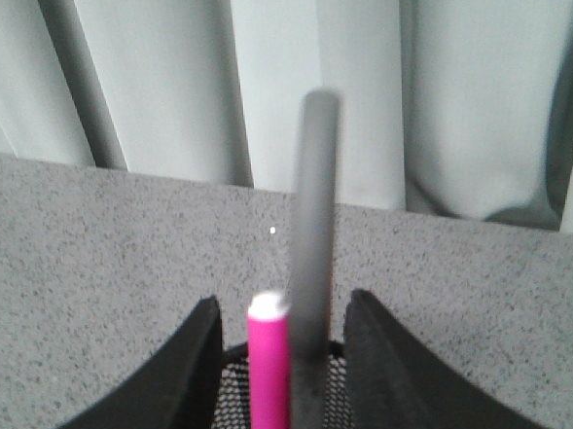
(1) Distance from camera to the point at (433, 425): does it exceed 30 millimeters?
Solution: yes
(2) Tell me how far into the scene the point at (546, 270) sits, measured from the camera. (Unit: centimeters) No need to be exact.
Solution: 32 centimeters
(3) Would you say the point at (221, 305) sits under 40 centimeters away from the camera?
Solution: yes
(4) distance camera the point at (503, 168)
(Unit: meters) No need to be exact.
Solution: 0.37 meters
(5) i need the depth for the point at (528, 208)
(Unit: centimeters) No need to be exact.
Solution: 38 centimeters
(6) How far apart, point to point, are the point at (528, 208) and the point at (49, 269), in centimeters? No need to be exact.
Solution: 36 centimeters
